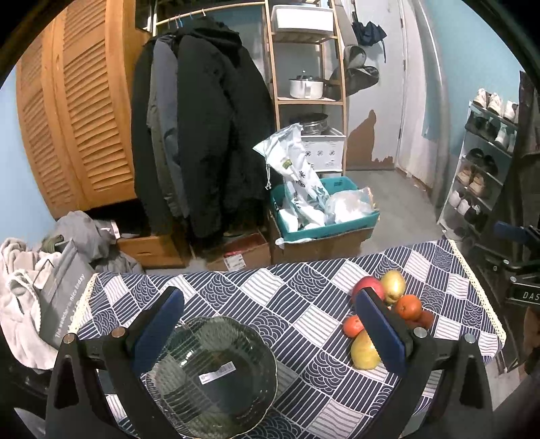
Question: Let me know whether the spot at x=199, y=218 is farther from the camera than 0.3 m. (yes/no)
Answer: Yes

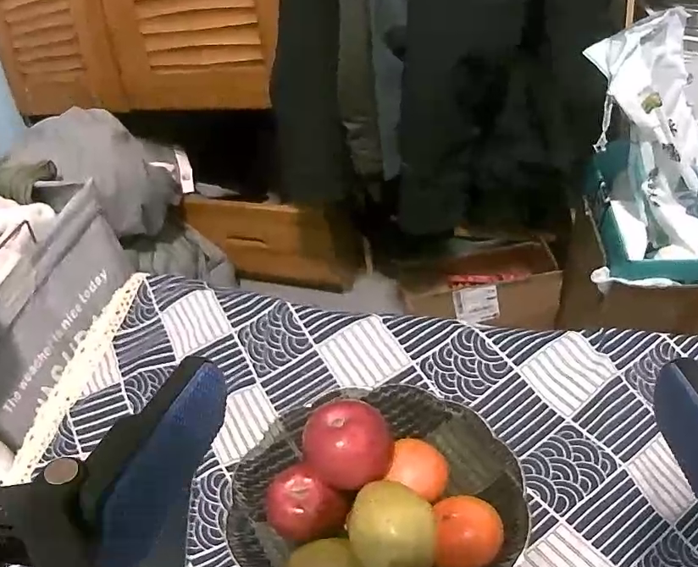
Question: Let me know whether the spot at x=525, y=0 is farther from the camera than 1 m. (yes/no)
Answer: No

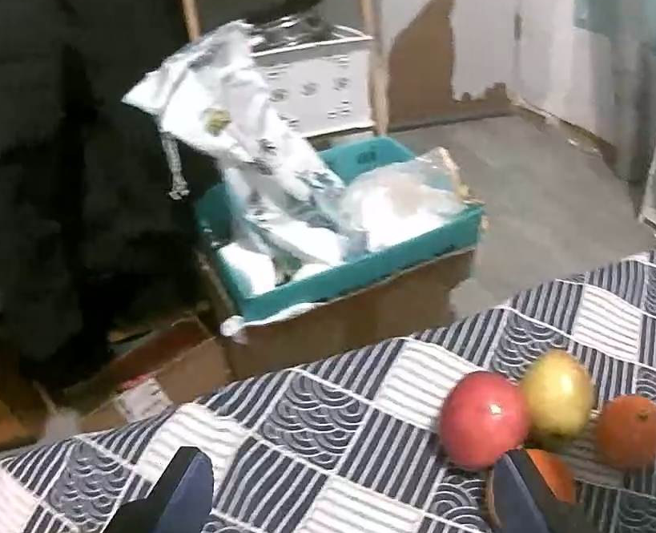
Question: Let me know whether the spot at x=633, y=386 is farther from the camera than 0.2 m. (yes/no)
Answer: Yes

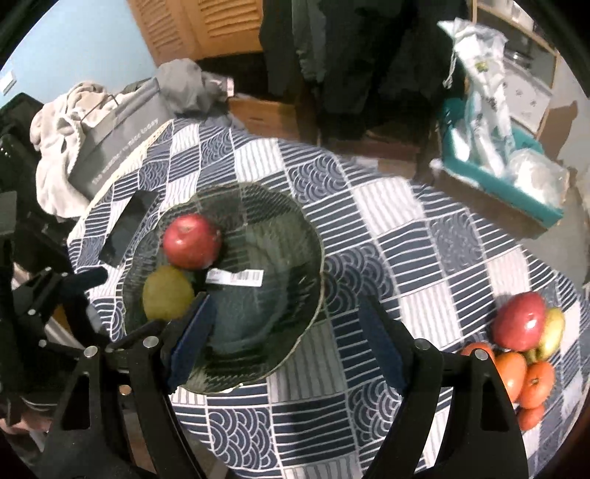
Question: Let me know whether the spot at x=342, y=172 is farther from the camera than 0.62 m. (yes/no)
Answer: No

